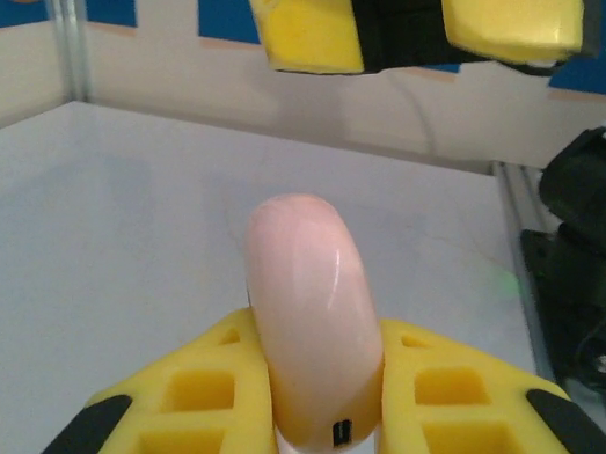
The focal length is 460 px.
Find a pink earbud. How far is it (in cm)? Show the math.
Pixel: (309, 292)
Edges: (259, 333), (375, 310)
Span in the image = √((375 - 259)² + (333 - 310)²) = 118 px
Real span ≈ 1.9 cm
Depth = focal length · real span / span in the image = 460 · 1.9 / 118 = 7.4 cm
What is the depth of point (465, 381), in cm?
6.9
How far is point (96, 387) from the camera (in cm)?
30.0
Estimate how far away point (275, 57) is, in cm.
15.1
